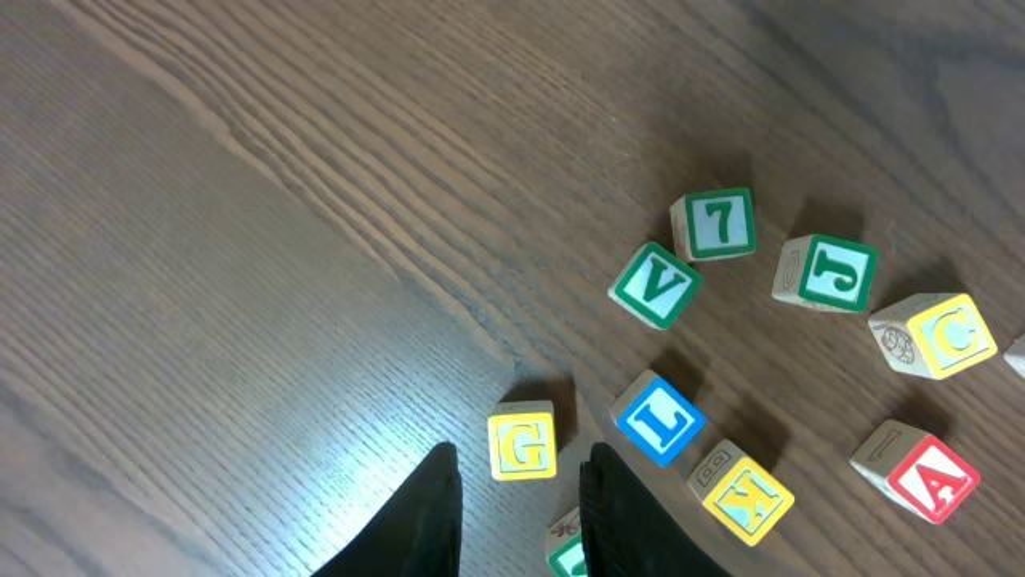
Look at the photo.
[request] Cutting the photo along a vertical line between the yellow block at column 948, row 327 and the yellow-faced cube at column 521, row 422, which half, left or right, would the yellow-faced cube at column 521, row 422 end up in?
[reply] left
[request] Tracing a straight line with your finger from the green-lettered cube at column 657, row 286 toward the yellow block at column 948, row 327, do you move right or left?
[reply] right
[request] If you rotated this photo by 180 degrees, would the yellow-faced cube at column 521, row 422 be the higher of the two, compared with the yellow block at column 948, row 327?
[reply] yes
